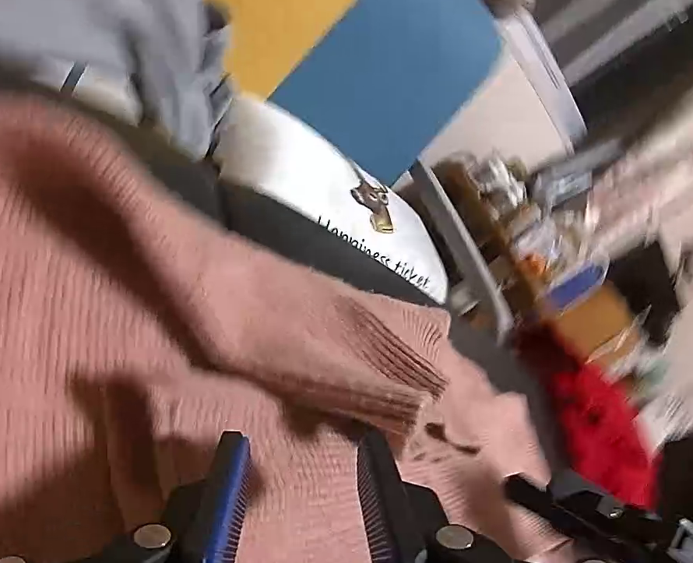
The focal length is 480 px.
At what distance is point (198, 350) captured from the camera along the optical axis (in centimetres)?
16.6

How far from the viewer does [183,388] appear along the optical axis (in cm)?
14.4

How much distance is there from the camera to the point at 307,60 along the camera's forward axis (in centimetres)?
76.9

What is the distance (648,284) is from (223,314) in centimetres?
276.1

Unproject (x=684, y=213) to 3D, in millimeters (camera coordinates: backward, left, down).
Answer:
(-1888, -1645, -356)

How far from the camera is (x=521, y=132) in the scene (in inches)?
56.57

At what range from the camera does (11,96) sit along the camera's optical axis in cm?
18.0

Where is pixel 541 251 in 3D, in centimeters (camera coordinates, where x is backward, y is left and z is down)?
(-139.8, -60.5, -10.0)

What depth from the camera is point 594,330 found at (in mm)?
2133

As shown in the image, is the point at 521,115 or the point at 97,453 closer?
the point at 97,453

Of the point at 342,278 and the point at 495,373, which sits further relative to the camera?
the point at 495,373

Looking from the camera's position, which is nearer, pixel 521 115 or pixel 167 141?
pixel 167 141

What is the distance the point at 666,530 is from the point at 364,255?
0.31 meters

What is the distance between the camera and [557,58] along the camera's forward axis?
4.407ft

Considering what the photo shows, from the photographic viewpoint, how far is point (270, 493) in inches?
5.67

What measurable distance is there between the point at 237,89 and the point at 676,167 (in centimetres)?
158.1

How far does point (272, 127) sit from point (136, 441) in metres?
0.62
